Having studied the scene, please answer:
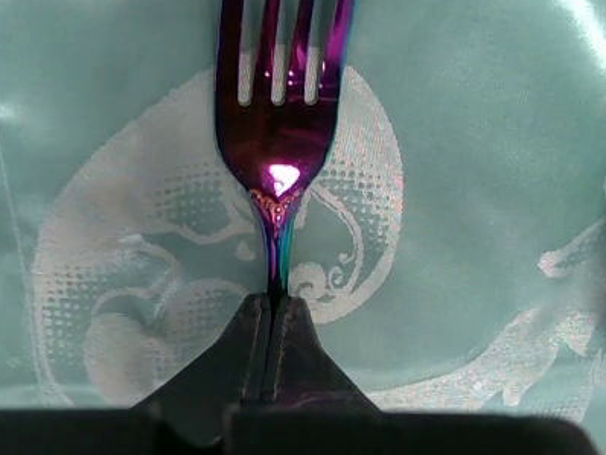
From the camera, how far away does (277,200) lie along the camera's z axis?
0.426 ft

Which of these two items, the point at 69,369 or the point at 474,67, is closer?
the point at 474,67

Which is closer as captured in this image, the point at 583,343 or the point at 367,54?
the point at 367,54

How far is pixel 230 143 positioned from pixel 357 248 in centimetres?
4.4

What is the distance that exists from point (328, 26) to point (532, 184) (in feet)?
0.213

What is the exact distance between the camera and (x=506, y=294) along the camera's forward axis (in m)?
0.163

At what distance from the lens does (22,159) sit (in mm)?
124

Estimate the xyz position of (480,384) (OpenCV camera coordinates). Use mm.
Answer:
(54, 47, 180)

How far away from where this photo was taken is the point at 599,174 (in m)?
0.147

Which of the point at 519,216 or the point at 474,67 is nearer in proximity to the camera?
the point at 474,67

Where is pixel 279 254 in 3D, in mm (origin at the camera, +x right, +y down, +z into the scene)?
(-6, 6, 141)

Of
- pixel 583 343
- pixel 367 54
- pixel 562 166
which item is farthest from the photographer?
pixel 583 343

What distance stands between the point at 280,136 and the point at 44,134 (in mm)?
48

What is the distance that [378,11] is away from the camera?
0.120m

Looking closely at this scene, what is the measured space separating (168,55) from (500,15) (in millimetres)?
68

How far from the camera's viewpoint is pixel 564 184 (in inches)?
5.80

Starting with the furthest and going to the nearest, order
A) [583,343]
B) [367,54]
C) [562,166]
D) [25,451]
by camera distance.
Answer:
[583,343]
[562,166]
[367,54]
[25,451]

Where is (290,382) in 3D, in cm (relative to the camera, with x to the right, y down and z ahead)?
(-0.2, 2.3, 8.9)

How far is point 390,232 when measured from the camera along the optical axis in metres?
0.146

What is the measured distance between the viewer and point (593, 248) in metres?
0.159

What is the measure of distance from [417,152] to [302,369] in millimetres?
63

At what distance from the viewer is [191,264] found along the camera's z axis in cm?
14.3
